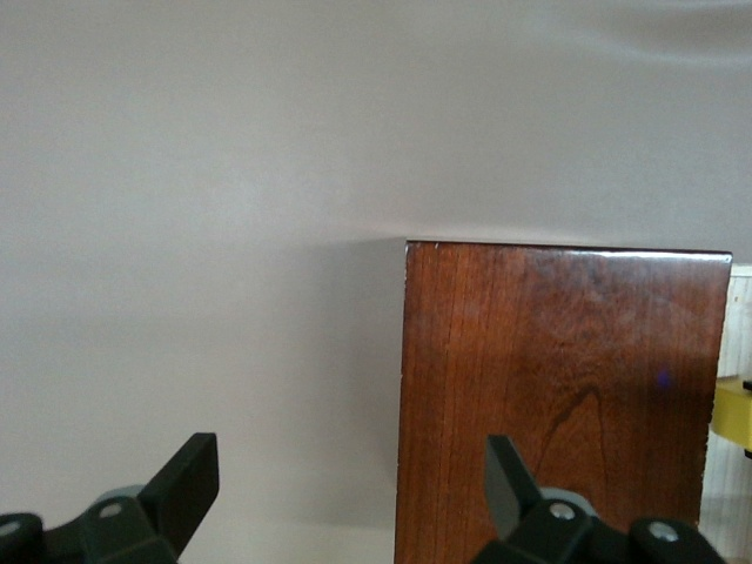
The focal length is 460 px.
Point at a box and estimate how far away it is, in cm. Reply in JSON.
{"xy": [563, 375], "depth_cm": 37.6}
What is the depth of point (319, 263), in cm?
59.3
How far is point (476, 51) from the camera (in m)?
0.551
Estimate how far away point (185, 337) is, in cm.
61.8
